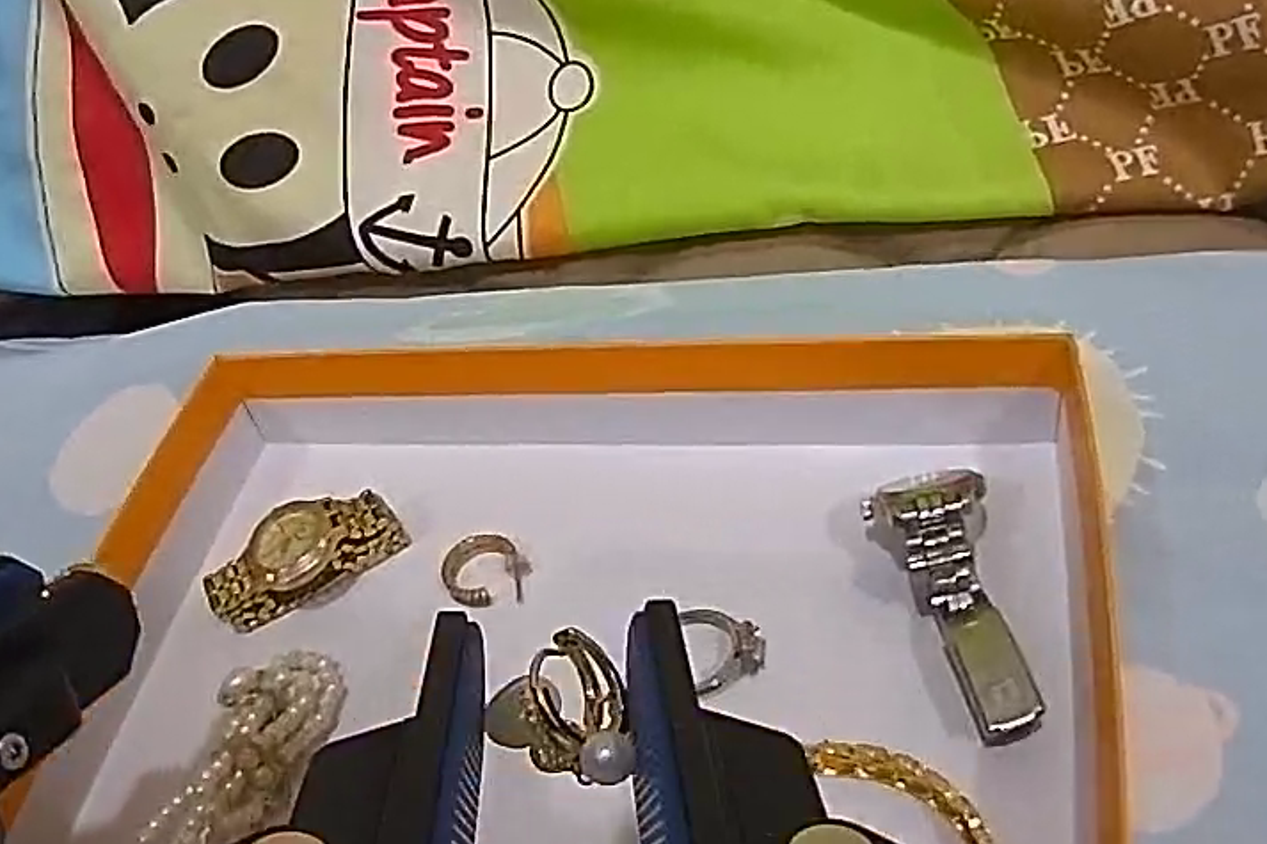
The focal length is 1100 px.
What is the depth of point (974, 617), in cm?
19.0
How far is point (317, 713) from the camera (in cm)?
21.9
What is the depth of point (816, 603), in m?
0.21
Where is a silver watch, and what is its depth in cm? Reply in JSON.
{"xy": [930, 517], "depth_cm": 20.4}
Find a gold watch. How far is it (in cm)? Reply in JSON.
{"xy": [318, 542], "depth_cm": 24.0}
